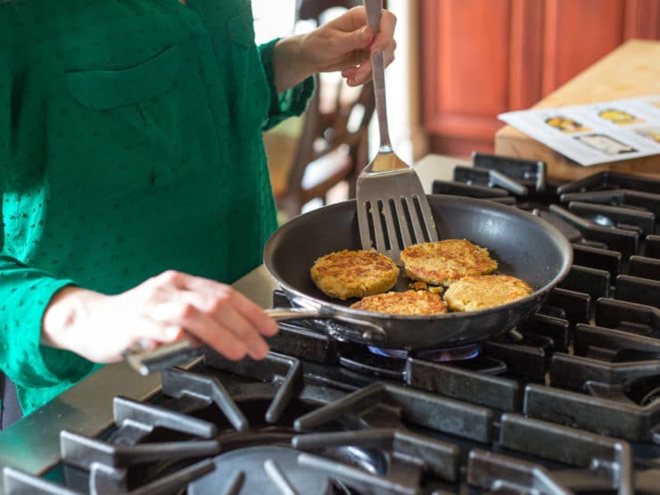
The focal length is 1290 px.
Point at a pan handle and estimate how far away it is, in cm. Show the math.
Pixel: (193, 350)
Endpoints: (125, 359), (378, 325)
Apparent size = √((378 − 125)² + (359 − 325)²) = 255 px
Actual size ≈ 18.3 cm
Distance from the camera = focal length × actual size ÷ apparent size = 1290 × 18.3 ÷ 255 = 92.6 cm
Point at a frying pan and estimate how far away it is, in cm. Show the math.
Pixel: (451, 221)
Endpoints: (272, 275), (569, 264)
Apparent size = √((569 − 272)² + (275 − 264)²) = 297 px
Actual size ≈ 27.8 cm
Distance from the camera = focal length × actual size ÷ apparent size = 1290 × 27.8 ÷ 297 = 120.7 cm
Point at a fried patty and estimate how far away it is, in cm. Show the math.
Pixel: (446, 261)
Endpoints: (403, 262), (495, 260)
Apparent size = √((495 − 403)² + (262 − 260)²) = 92 px
Actual size ≈ 8.7 cm
Distance from the camera = focal length × actual size ÷ apparent size = 1290 × 8.7 ÷ 92 = 122.0 cm
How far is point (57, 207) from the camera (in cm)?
123.2
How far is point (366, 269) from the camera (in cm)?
120.1
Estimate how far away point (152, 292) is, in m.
0.959
